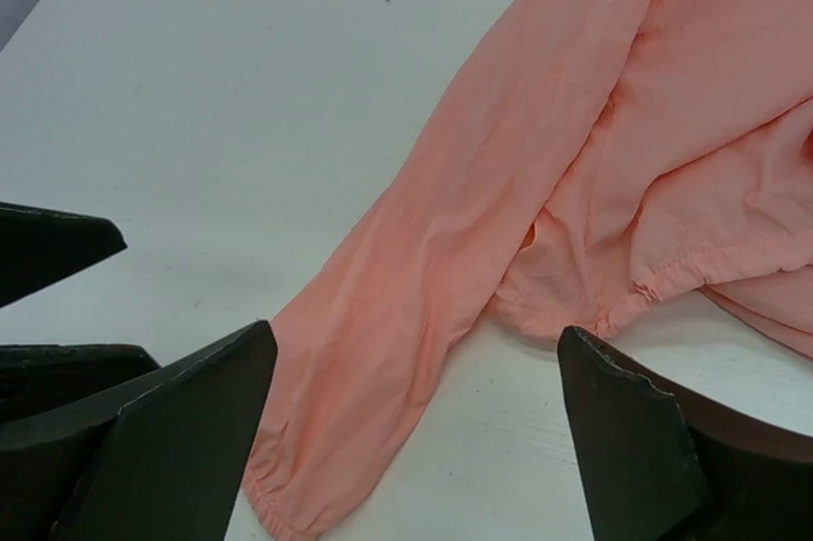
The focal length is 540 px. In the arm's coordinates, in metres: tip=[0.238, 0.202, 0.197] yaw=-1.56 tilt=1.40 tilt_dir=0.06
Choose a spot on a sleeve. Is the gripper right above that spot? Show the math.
Sleeve: at (437, 273)
Going straight down, the gripper lands at: (511, 457)
Offset right in the picture ≈ -0.033 m
Offset up in the picture ≈ 0.101 m
Picture right, in the arm's axes = (cos(yaw), sin(yaw)) = (cos(-1.56), sin(-1.56)) = (0.011, -1.000)
Picture up, in the arm's axes = (-sin(yaw), cos(yaw)) = (1.000, 0.011)
Move = offset right · picture right + offset up · picture up = -0.033 · (0.011, -1.000) + 0.101 · (1.000, 0.011) = (0.101, 0.034) m
New position = tip + move = (0.238, 0.202) + (0.101, 0.034) = (0.339, 0.236) m
Length of the move = √(0.101² + 0.034²) = 0.107 m
Lined up (within 0.02 m)? 0.107 ≥ 0.02, so no
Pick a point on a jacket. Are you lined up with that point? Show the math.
Jacket: at (711, 108)
Going straight down, the gripper lands at: (511, 457)
Offset right in the picture ≈ 0.135 m
Offset up in the picture ≈ 0.177 m
Picture right, in the arm's axes = (cos(yaw), sin(yaw)) = (cos(-1.56), sin(-1.56)) = (0.011, -1.000)
Picture up, in the arm's axes = (-sin(yaw), cos(yaw)) = (1.000, 0.011)
Move = offset right · picture right + offset up · picture up = 0.135 · (0.011, -1.000) + 0.177 · (1.000, 0.011) = (0.178, -0.133) m
New position = tip + move = (0.238, 0.202) + (0.178, -0.133) = (0.416, 0.069) m
Length of the move = √(0.178² + (-0.133)²) = 0.222 m
Lined up (within 0.02 m)? 0.222 ≥ 0.02, so no
